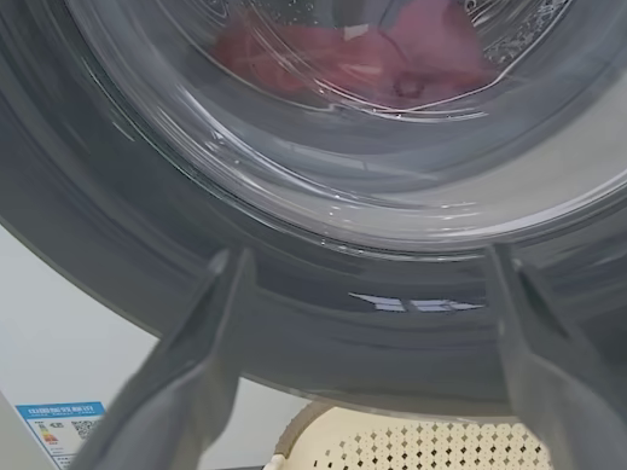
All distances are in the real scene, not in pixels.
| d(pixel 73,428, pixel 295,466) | 16.9 centimetres |
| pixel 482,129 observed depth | 31.7 centimetres |
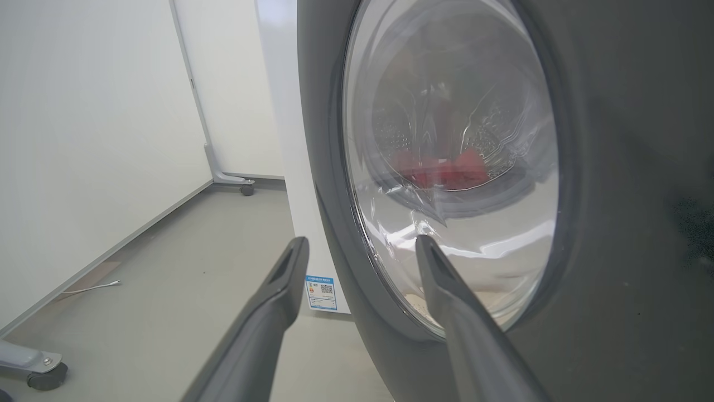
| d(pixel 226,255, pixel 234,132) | 53.3 centimetres |
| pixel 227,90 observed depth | 101.9 centimetres |
